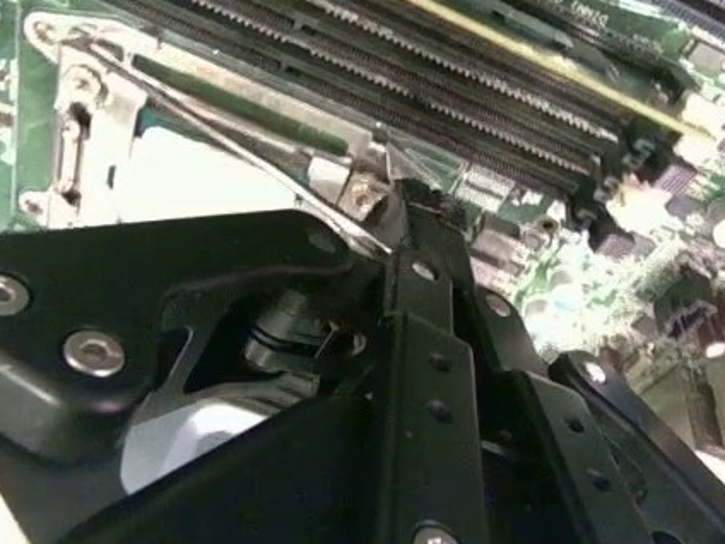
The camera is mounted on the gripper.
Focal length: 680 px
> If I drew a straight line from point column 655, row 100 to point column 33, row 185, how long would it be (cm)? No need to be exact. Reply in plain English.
In the real scene, point column 655, row 100 and point column 33, row 185 are separated by 16cm, point to point.
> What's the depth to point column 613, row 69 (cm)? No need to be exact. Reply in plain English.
In this image, the depth of point column 613, row 69 is roughly 13cm.
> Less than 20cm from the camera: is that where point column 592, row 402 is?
yes
